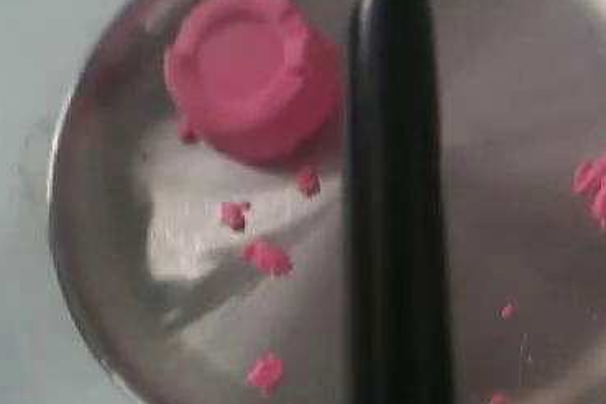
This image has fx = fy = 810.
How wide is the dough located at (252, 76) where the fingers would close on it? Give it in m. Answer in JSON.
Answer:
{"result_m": 0.073}
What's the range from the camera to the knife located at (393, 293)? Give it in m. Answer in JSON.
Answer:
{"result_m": 0.107}
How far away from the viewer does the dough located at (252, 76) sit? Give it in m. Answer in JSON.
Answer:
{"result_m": 0.317}
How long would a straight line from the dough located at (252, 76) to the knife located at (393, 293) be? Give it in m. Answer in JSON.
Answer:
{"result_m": 0.236}
